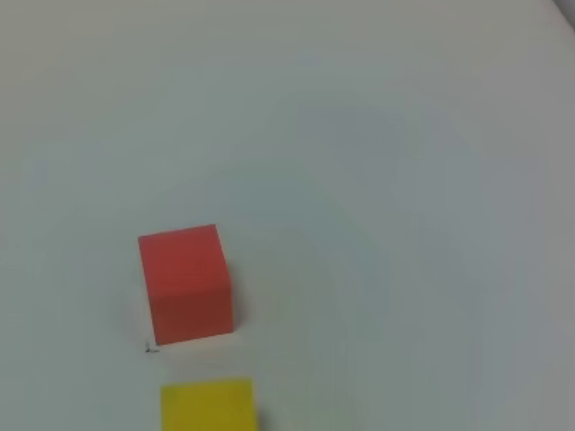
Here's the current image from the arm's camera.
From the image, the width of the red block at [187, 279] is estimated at 1.6 inches.
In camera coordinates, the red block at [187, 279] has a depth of 16.3 inches.
